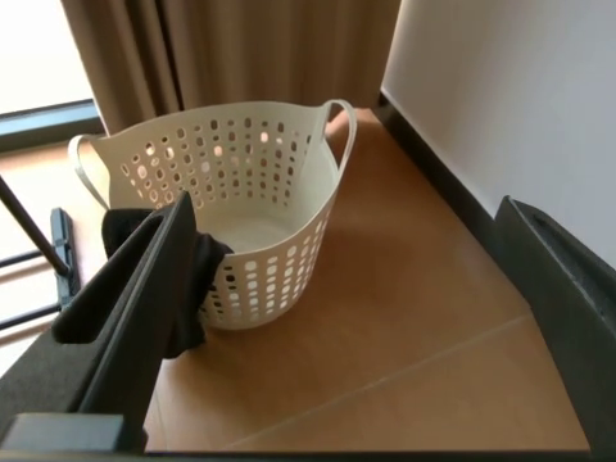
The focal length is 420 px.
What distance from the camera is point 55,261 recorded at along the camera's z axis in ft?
2.896

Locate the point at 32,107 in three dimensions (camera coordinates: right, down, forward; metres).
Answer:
(-0.809, -0.364, 1.229)

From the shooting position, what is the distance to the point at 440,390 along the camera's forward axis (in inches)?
32.82

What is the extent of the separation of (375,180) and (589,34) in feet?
2.024

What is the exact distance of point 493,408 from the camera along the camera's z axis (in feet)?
2.673

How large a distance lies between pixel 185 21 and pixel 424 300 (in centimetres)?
81.8

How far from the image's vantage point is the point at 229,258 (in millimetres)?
607

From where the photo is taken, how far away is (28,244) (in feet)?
3.283

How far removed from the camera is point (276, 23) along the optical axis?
39.80 inches

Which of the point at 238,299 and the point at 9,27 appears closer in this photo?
the point at 238,299

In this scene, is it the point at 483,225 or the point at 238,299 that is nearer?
the point at 238,299

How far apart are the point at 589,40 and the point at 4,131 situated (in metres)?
1.402

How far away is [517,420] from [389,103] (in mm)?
939

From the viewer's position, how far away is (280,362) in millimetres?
852

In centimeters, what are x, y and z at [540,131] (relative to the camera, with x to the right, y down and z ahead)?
(47.7, -20.4, 84.6)

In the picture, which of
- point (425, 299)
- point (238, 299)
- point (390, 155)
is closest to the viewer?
point (238, 299)

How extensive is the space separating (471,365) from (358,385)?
24.9 cm

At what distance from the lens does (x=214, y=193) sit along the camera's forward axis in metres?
0.990

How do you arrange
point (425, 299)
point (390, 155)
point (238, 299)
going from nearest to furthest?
point (238, 299) < point (425, 299) < point (390, 155)

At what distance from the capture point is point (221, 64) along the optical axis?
1.002m

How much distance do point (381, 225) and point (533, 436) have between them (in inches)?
22.51

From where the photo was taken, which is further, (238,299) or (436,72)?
(436,72)

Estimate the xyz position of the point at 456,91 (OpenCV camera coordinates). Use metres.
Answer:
(0.370, -0.349, 1.040)
